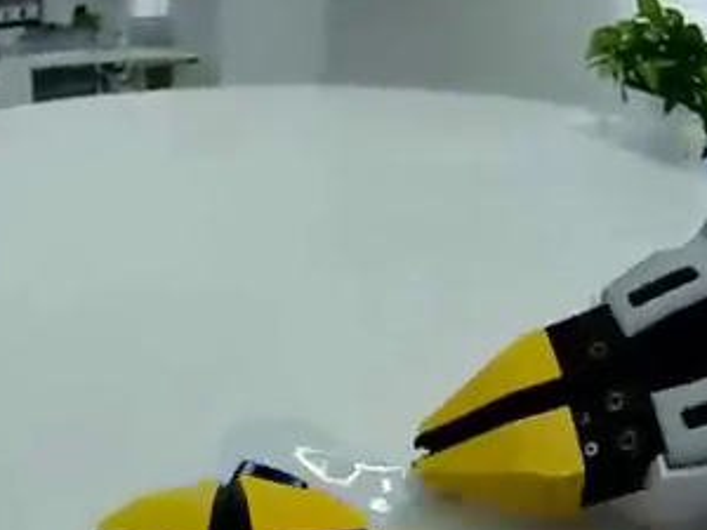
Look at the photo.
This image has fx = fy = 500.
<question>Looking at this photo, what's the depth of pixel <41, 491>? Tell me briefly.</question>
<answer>The range from the camera to pixel <41, 491> is 4.2 inches.</answer>
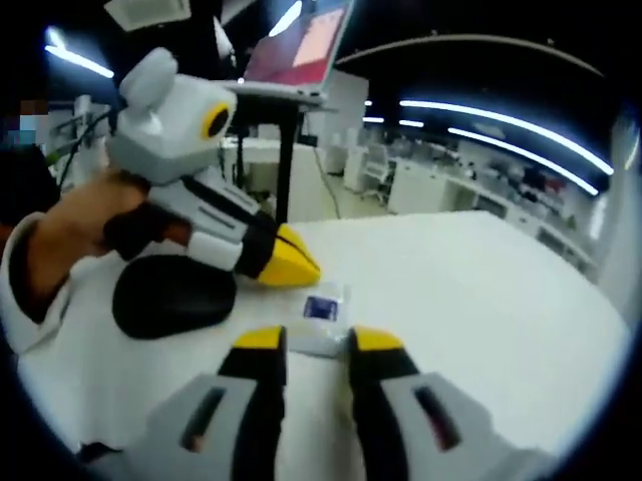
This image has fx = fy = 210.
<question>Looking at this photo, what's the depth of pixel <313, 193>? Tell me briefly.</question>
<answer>The range from the camera to pixel <313, 193> is 74.3 inches.</answer>
